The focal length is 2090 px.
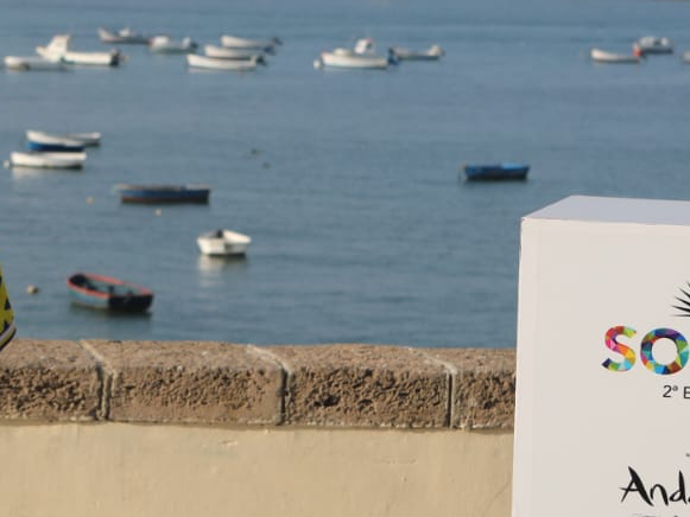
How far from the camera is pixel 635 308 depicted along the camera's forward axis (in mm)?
4342

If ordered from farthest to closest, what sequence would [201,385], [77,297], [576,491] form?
[77,297] > [201,385] > [576,491]

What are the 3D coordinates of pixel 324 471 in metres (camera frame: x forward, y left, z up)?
(6.09, 0.06, -0.62)

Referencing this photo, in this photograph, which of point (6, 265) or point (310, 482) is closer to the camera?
point (310, 482)

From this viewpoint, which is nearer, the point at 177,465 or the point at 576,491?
the point at 576,491

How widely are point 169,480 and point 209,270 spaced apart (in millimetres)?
53421

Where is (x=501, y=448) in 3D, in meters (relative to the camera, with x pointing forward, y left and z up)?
(6.16, -0.45, -0.55)

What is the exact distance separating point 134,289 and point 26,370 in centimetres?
4653

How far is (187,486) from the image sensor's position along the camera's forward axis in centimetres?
604

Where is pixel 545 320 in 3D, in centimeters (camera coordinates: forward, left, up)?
(437, -41, -13)

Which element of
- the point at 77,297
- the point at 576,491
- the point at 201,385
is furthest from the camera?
the point at 77,297

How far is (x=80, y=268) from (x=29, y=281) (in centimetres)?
346

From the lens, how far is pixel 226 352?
245 inches

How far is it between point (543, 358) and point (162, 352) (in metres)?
2.03

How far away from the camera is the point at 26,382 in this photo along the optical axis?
594 cm

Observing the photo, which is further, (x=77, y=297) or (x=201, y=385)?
(x=77, y=297)

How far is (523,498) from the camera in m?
4.42

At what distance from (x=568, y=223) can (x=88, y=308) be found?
48120 millimetres

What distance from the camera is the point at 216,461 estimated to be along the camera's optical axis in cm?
604

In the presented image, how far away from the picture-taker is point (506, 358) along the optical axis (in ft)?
20.6

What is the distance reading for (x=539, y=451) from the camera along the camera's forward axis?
4401mm

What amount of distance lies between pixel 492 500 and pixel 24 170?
2696 inches

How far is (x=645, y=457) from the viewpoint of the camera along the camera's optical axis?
14.3 feet
